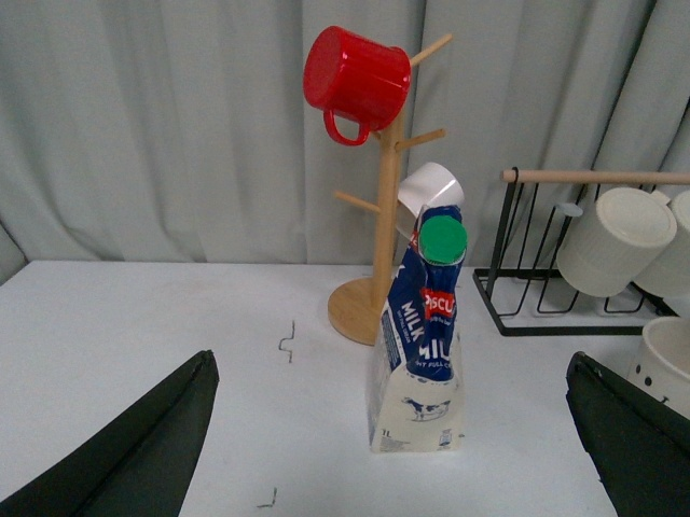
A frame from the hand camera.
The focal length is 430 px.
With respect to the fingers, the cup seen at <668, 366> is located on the right.
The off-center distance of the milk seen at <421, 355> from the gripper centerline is 1.4 inches right.
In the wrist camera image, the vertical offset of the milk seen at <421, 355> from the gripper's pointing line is 4.2 inches down.
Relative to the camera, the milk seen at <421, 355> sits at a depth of 10.1 inches.
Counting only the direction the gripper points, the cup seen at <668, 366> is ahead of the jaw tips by 6.9 inches.
